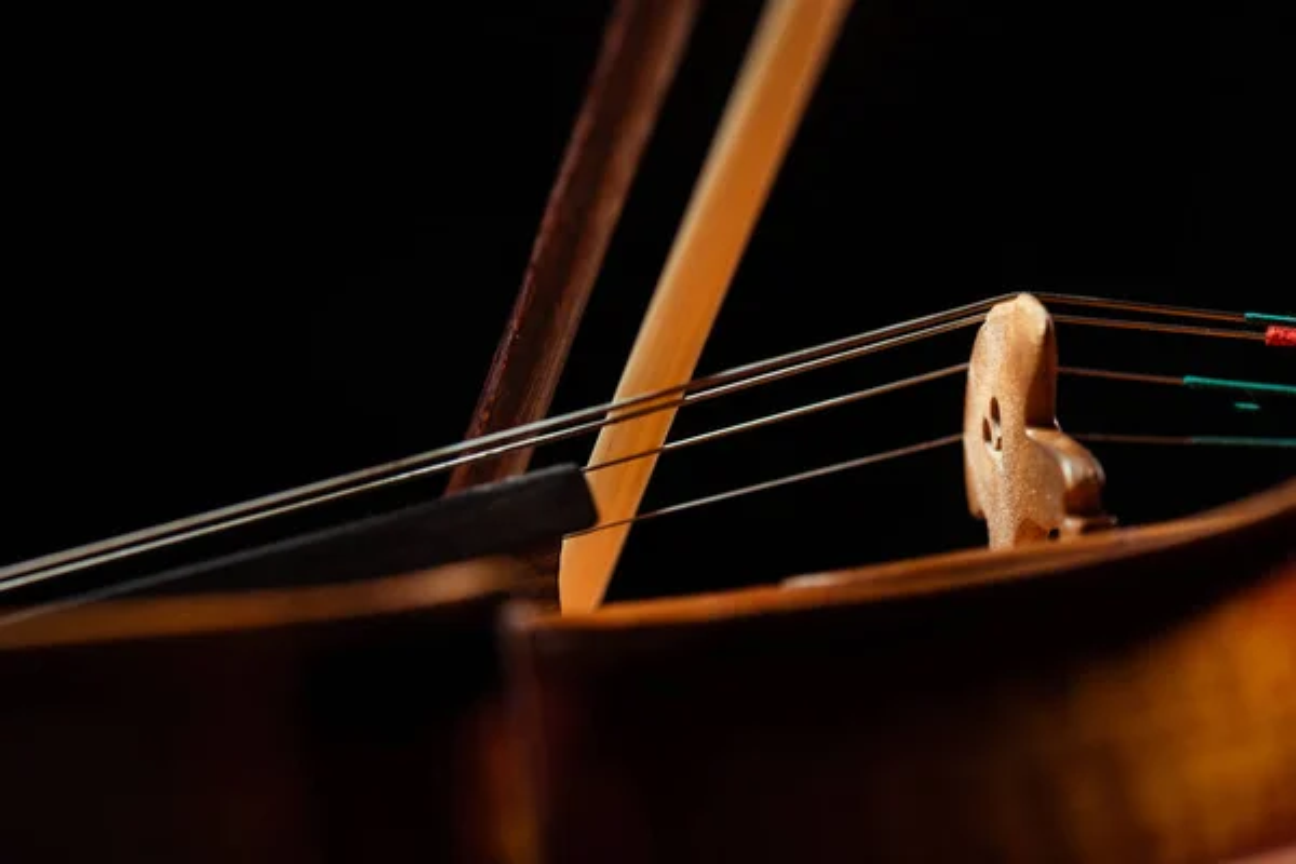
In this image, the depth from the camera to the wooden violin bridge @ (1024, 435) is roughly 20cm.
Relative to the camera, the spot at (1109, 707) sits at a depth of 15cm.
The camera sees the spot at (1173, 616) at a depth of 15cm.
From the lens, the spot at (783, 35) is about 20cm away.
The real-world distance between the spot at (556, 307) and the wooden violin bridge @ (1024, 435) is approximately 7cm.
